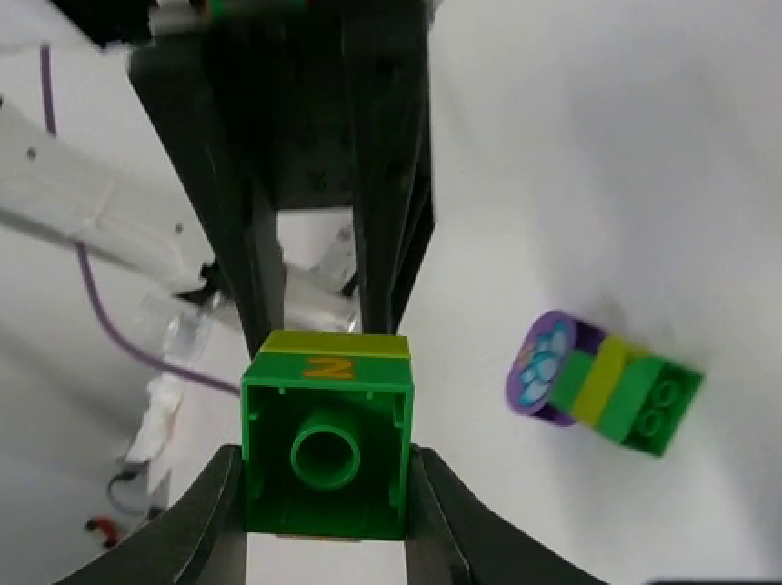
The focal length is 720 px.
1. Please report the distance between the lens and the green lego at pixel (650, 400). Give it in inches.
About 13.5in from the camera.
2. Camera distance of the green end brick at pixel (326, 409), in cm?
Its depth is about 13.7cm.
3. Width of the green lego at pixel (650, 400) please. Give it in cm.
Something like 3.5cm.
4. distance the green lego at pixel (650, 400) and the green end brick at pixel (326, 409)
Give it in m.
0.257m
